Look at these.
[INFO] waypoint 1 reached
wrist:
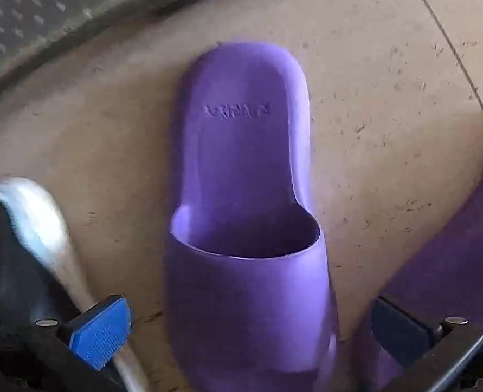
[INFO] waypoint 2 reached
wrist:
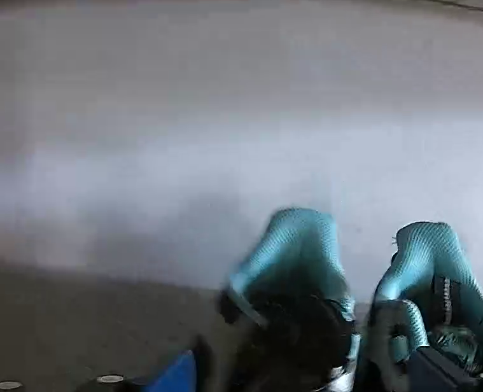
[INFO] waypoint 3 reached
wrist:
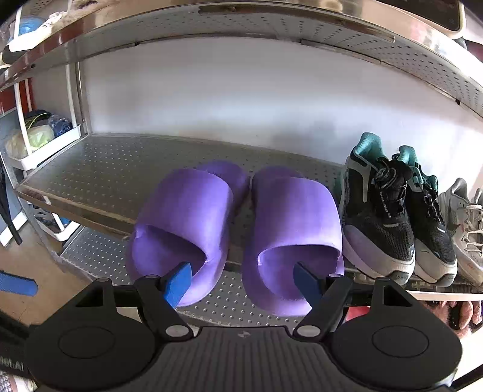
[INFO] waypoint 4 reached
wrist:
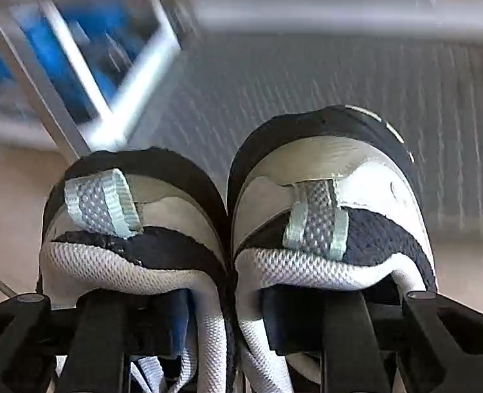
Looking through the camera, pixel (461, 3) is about 49.1 cm away.
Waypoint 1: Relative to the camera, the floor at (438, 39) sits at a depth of 24.7 cm.
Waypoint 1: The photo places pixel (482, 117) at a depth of 23.7 cm.
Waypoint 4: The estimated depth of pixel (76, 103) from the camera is 49.1 cm.
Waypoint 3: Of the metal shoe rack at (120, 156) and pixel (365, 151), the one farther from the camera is the metal shoe rack at (120, 156).
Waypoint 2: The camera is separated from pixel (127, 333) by 31.1 cm.
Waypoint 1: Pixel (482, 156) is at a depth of 23.4 cm.
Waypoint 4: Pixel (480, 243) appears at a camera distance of 37.6 cm.
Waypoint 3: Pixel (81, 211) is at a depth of 26.7 cm.
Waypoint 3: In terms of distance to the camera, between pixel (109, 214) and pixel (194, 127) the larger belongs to pixel (194, 127).
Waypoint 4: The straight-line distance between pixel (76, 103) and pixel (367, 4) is 36.3 cm.
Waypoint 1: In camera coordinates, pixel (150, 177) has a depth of 26.4 cm.
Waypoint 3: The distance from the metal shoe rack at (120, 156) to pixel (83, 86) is 31.2 cm.
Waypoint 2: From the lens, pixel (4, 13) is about 33.8 cm away.
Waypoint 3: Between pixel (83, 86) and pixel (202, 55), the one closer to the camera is pixel (202, 55).
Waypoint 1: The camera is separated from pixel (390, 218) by 23.9 cm.
